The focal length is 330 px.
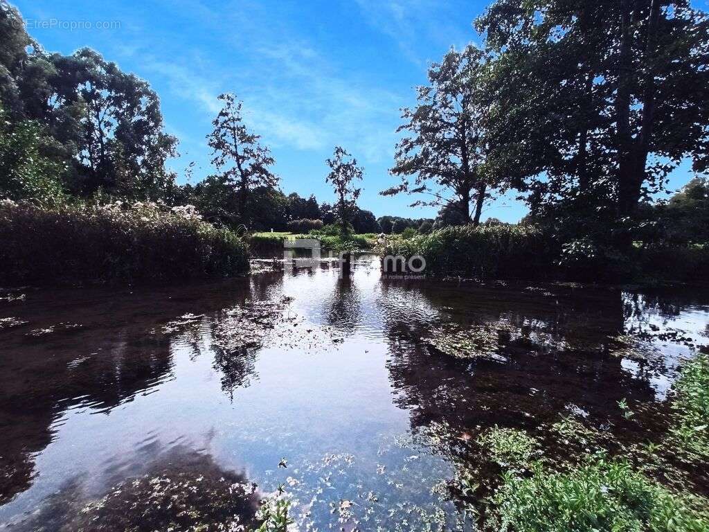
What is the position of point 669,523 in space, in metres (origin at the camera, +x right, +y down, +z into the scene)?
(1.56, 1.27, 1.64)

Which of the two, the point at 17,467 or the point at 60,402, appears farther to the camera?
the point at 60,402

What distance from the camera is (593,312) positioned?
8.42m

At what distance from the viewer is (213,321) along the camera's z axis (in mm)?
7051

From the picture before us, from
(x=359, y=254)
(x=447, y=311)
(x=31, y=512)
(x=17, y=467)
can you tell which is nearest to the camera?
(x=31, y=512)

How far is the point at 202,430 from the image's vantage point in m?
3.15

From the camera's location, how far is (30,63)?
25.6 metres

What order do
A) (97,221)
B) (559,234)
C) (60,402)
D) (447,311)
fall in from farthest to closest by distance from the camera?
(559,234) → (97,221) → (447,311) → (60,402)

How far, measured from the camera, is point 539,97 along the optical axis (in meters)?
14.2

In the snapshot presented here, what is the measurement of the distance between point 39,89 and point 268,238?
21200mm

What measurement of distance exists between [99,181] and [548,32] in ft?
128

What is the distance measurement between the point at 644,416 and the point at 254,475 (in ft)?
12.3

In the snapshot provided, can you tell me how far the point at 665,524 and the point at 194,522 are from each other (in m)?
2.63

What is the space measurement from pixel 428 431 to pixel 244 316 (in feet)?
17.6

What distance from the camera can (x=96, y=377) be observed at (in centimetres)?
423

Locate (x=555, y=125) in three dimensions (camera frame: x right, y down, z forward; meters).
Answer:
(8.18, -5.70, 13.55)

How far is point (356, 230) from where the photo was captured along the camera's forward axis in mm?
49812

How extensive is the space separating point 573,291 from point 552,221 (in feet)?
12.4

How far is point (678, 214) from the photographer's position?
40.1ft

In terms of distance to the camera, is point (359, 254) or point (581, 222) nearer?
point (581, 222)

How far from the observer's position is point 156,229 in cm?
1187

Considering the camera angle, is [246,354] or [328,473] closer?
[328,473]

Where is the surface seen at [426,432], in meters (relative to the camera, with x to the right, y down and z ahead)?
(0.68, 1.56, 3.12)
